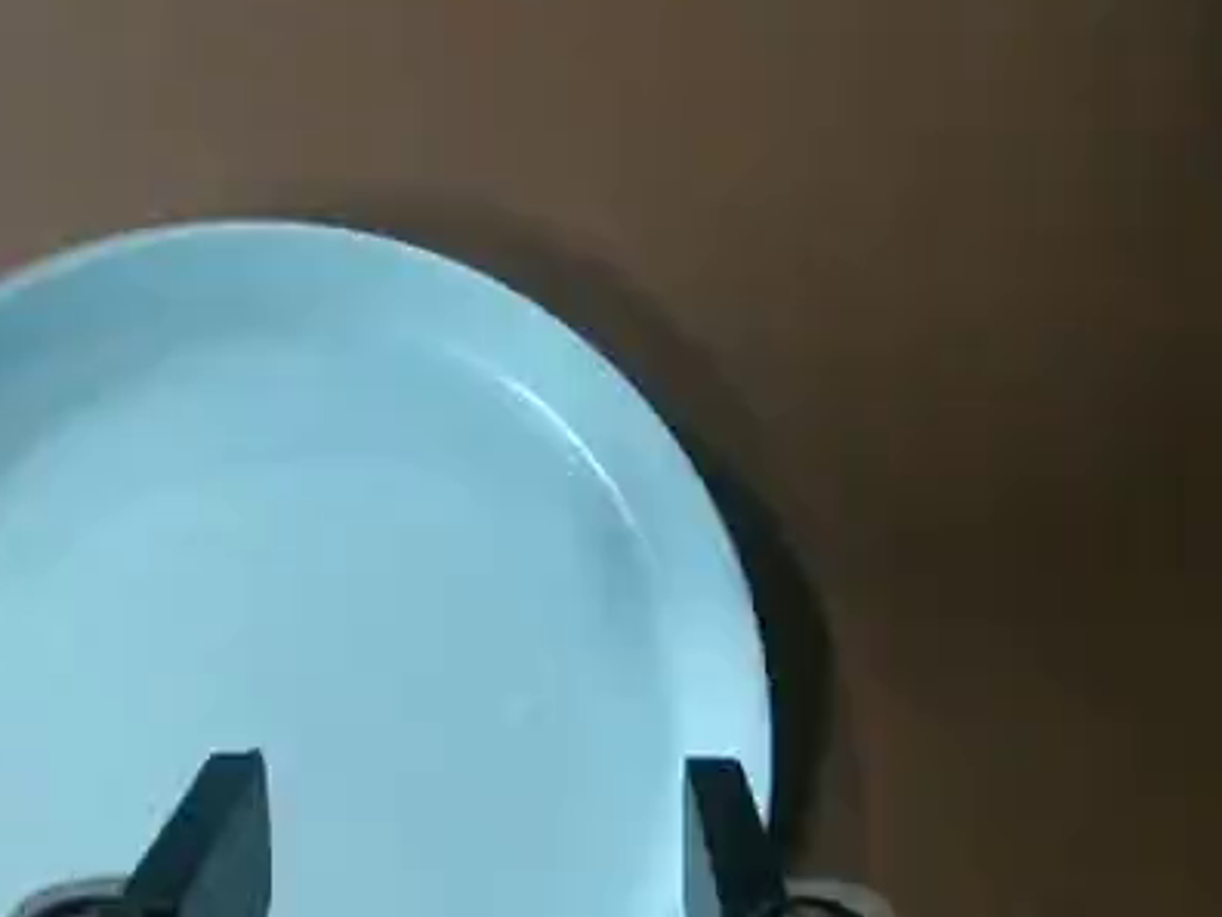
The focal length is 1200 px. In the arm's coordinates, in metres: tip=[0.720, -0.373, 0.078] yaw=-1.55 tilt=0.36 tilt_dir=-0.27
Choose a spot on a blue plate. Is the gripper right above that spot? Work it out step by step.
Blue plate: at (223, 625)
Going straight down, the gripper lands at: (464, 759)
Gap right in the picture ≈ -0.044 m
Gap up in the picture ≈ 0.024 m
Picture right, in the arm's axes = (cos(yaw), sin(yaw)) = (cos(-1.55), sin(-1.55)) = (0.021, -1.000)
Picture up, in the arm's axes = (-sin(yaw), cos(yaw)) = (1.000, 0.021)
Move = gap right × picture right + gap up × picture up = -0.044 × (0.021, -1.000) + 0.024 × (1.000, 0.021) = (0.023, 0.045) m
Goal = tip + move = (0.720, -0.373) + (0.023, 0.045) = (0.743, -0.328) m
Length of the move = √(0.023² + 0.045²) = 0.051 m
Lined up (within 0.02 m)? 0.051 ≥ 0.02, so no
